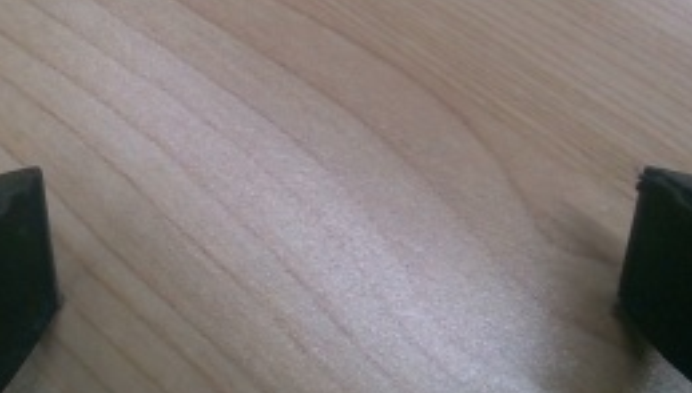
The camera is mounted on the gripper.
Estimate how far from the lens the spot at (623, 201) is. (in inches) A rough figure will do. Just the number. 4
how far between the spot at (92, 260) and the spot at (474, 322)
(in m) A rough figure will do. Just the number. 0.06
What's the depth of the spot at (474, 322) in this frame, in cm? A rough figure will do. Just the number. 10
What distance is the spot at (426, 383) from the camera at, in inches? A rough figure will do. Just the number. 4
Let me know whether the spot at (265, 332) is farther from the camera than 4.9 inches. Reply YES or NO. NO
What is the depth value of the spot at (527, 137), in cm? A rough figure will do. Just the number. 11
